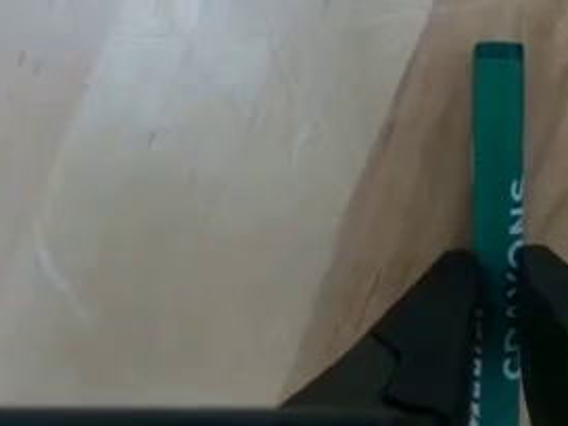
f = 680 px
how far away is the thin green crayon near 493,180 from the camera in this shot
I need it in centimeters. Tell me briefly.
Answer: Depth: 8.8 centimetres.
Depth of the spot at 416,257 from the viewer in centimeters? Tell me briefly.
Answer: The camera is 9.5 centimetres from the spot at 416,257.
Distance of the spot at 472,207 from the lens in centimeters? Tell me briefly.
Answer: About 9.0 centimetres.
